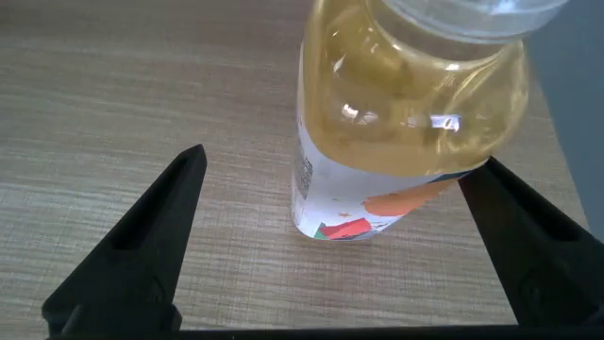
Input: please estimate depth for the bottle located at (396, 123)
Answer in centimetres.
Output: 7.6 centimetres
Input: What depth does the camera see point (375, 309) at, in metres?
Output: 0.183 metres
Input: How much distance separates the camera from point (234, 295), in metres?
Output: 0.183 metres
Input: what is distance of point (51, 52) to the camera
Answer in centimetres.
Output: 26.4 centimetres
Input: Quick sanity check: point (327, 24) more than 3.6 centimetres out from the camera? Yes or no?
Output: yes
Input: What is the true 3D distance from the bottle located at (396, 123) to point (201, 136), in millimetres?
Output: 186 millimetres
